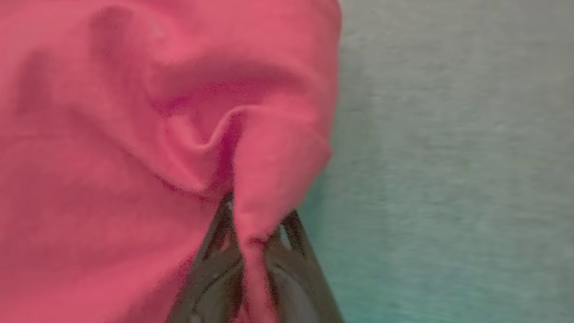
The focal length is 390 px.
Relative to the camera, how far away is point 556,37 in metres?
0.170

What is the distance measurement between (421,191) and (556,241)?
4.5 cm

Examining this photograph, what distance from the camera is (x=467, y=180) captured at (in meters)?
0.144

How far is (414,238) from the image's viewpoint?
137 millimetres

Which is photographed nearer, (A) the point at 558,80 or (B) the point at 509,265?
(B) the point at 509,265

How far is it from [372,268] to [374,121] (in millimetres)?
55

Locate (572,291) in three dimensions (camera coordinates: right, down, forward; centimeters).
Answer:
(9.0, 4.1, 12.9)

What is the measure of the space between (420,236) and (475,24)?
0.320 feet

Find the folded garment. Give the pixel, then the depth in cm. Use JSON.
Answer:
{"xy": [59, 131], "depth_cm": 12.1}

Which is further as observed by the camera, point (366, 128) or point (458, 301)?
point (366, 128)

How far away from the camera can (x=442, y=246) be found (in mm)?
135

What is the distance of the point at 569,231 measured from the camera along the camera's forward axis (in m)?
0.137

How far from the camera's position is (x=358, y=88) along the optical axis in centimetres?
16.0

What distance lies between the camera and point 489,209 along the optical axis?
14.0 cm

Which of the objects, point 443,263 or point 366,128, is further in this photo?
point 366,128

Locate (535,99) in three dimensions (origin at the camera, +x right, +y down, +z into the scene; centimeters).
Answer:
(9.4, -2.4, 15.7)

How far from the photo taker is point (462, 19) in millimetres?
175

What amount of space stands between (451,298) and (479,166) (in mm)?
48
